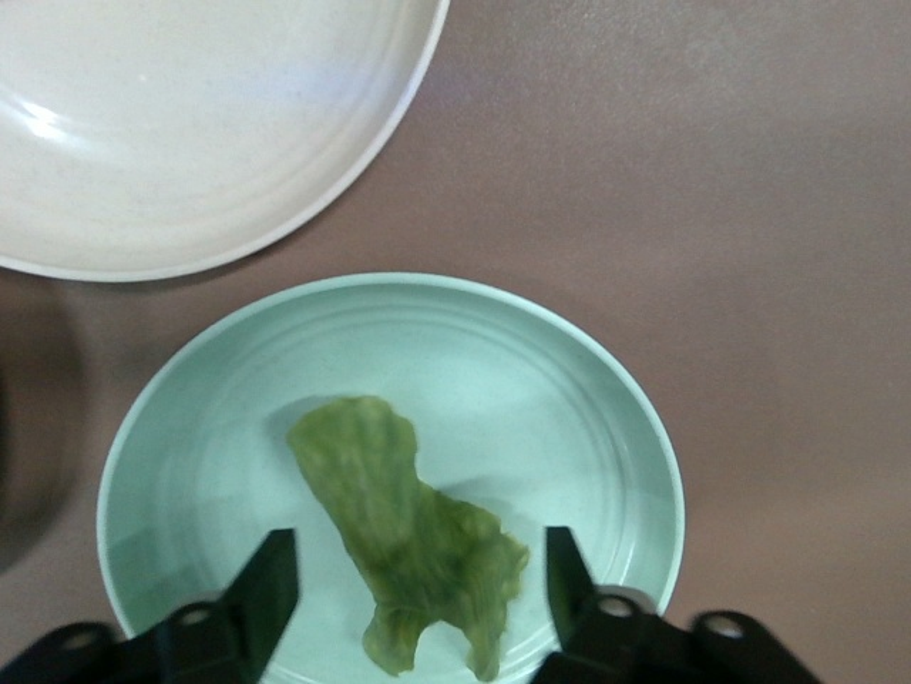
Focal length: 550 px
Moving straight along its axis, the tool tip reaches the level of the mint green plate near (570, 413) after 4.5 cm.
The TCP must translate sideways to align with the lettuce near (404, 536), by 0.8 cm left.
Projected onto the approach axis, the distance from the fingertips to the lettuce near (404, 536) comes to 3.0 cm.
To center on the mint green plate near (570, 413), the arm must translate right.
